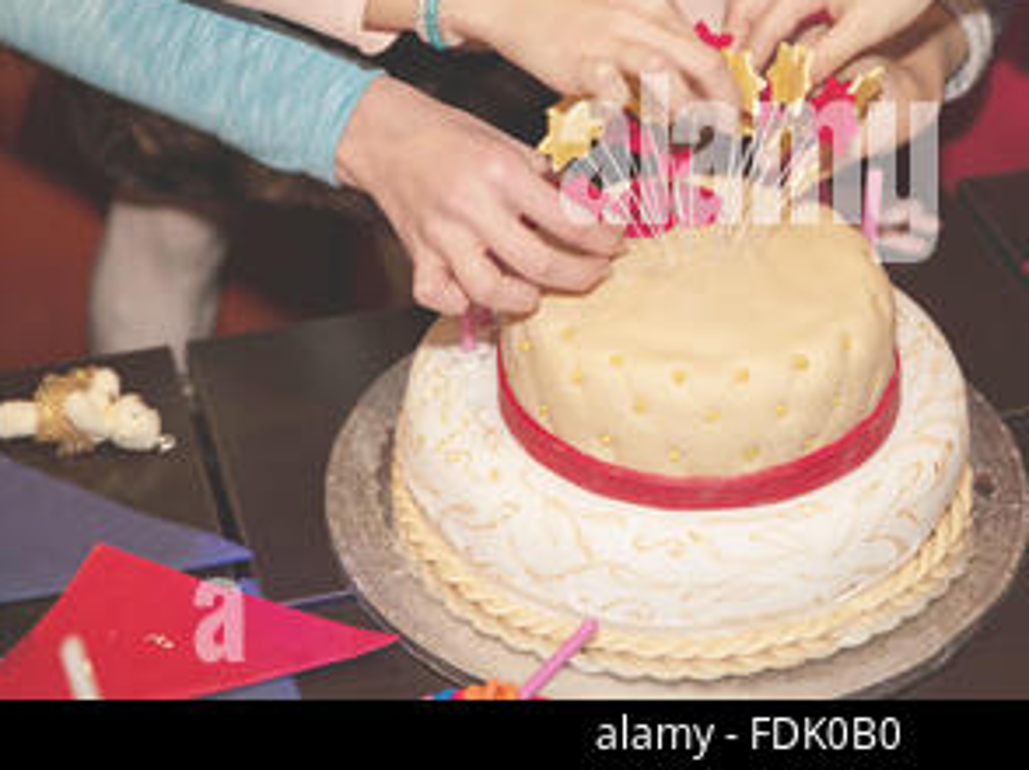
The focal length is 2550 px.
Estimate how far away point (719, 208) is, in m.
1.374
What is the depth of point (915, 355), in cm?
137.2
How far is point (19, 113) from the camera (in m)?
1.985
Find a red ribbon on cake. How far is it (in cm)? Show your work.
Location: (701, 484)
Endpoints: (537, 460), (880, 446)
Size in pixels = sqrt((880 - 537)**2 + (460 - 446)**2) = 343 px
Real size ~ 17.1 cm
Depth = focal length * real size / size in pixels = 2550 * 17.1 / 343 = 127.1 cm
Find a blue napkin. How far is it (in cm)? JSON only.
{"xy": [71, 530], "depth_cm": 131.1}
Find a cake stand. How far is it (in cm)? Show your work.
Location: (516, 666)
Endpoints: (341, 561), (999, 596)
Size in pixels = sqrt((999 - 341)**2 + (596 - 561)**2) = 659 px
Real size ~ 33.5 cm
Depth = focal length * real size / size in pixels = 2550 * 33.5 / 659 = 129.6 cm
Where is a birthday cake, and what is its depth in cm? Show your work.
Location: (694, 460)
Endpoints: (393, 502), (967, 425)
Size in pixels = sqrt((967 - 393)**2 + (502 - 425)**2) = 579 px
Real size ~ 28.8 cm
Depth = focal length * real size / size in pixels = 2550 * 28.8 / 579 = 126.8 cm
